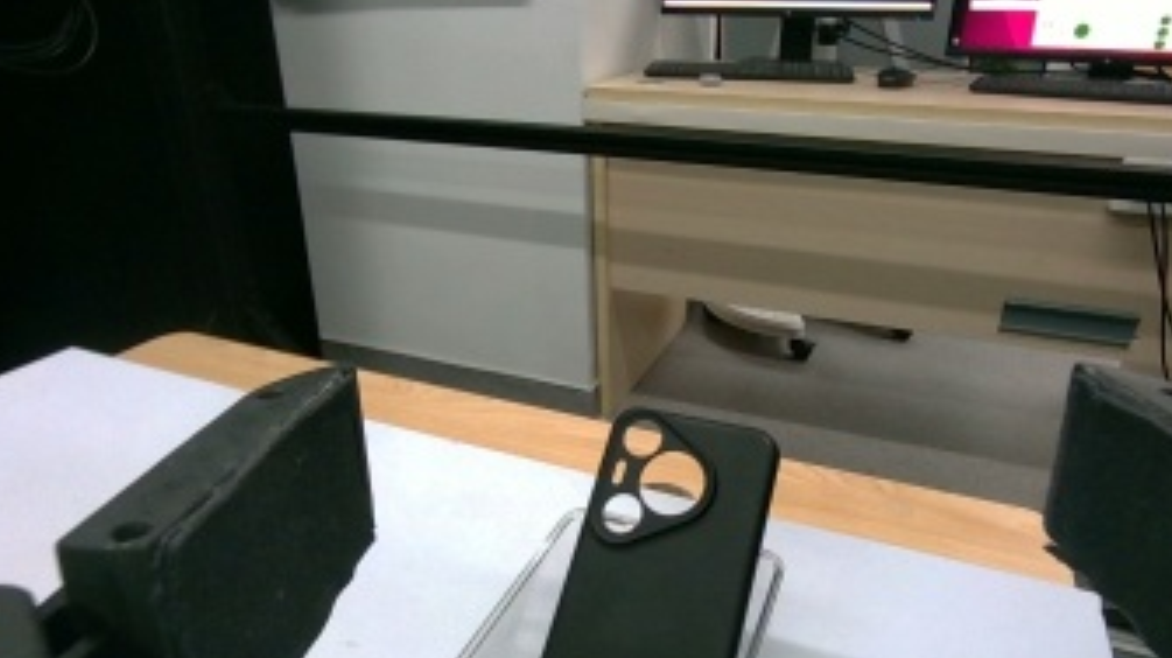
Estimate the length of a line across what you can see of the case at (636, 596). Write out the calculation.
Physical size ≈ 7.4 cm
Opposite edges: (568, 576), (739, 628)
Size in the image = √((739 - 568)² + (628 - 576)²) = 179 px
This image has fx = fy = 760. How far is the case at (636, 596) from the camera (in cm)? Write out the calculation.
Depth = focal length × physical size / size in the image = 760 × 7.4 / 179 = 31.4 cm
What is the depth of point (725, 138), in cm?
112.7
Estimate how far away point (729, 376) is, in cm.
200.5
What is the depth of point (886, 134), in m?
1.308
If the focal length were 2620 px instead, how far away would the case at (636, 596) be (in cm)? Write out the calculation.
Depth = focal length × physical size / size in the image = 2620 × 7.4 / 179 = 108.3 cm
